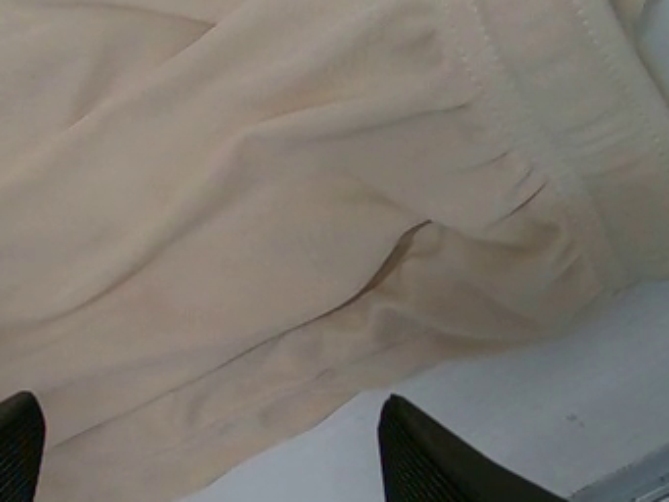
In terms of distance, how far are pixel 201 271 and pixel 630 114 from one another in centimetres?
15.0

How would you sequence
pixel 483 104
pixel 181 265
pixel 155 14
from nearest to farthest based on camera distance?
1. pixel 483 104
2. pixel 155 14
3. pixel 181 265

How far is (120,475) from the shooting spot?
1.023 ft

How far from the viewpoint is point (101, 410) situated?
0.997 ft

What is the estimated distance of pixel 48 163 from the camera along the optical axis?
279 mm

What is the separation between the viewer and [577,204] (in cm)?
20.8

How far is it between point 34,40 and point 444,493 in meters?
0.231

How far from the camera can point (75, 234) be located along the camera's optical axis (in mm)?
284

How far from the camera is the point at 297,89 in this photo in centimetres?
25.0

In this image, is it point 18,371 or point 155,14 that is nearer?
point 155,14

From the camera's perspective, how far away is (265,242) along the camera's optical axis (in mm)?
267

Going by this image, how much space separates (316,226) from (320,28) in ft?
0.202

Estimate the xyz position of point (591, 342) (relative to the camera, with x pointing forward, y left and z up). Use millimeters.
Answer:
(268, -85, -31)

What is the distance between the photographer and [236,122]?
0.263 m

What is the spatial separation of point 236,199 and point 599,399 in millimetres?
143

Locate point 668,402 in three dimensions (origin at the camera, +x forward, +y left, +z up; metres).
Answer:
(0.270, -0.112, -0.052)

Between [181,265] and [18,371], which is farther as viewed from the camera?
[18,371]

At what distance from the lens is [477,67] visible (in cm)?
20.1

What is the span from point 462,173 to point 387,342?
7.9cm

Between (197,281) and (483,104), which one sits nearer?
(483,104)

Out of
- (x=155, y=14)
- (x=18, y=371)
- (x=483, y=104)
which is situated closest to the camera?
(x=483, y=104)

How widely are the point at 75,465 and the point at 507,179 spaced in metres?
0.217

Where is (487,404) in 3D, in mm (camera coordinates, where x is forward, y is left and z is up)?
(280, -54, -56)
